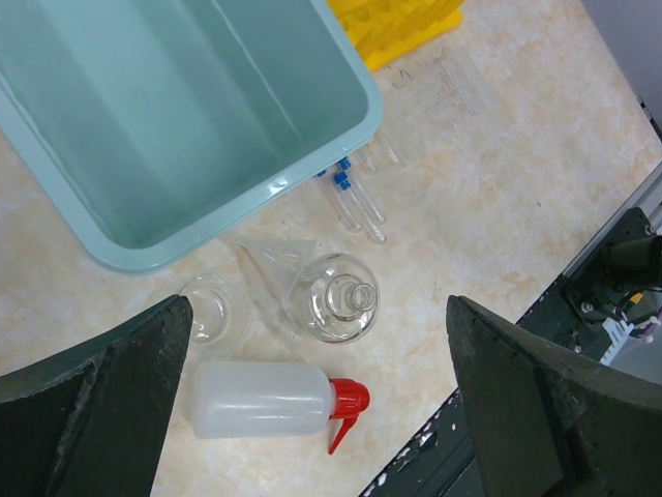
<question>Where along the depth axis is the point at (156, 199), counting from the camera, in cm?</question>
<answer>37.6</answer>
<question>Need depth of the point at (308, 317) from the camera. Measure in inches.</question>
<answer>16.3</answer>
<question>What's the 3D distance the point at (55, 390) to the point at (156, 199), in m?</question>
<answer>0.327</answer>
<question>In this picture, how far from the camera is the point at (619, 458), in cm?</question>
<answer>6.4</answer>
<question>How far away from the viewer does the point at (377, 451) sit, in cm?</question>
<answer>43.0</answer>
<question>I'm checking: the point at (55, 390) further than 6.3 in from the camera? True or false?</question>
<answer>false</answer>
